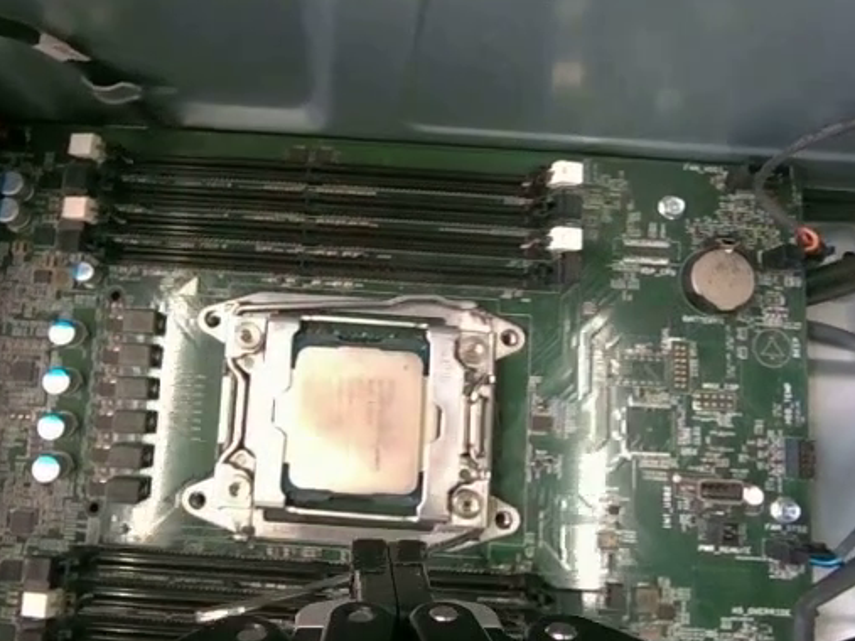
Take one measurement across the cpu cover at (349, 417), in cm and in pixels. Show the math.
True size ≈ 7.6 cm
Edges: (345, 546), (354, 298)
Size in pixels = √((354 − 345)² + (546 − 298)²) = 248 px
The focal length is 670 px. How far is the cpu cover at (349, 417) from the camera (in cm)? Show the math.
Distance from the camera = focal length × true size / size in pixels = 670 × 7.6 / 248 = 20.5 cm
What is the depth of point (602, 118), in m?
0.20
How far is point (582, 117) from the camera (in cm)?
19.9
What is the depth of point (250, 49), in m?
0.18
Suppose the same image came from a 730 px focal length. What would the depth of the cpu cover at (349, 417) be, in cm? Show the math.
Distance from the camera = focal length × true size / size in pixels = 730 × 7.6 / 248 = 22.4 cm
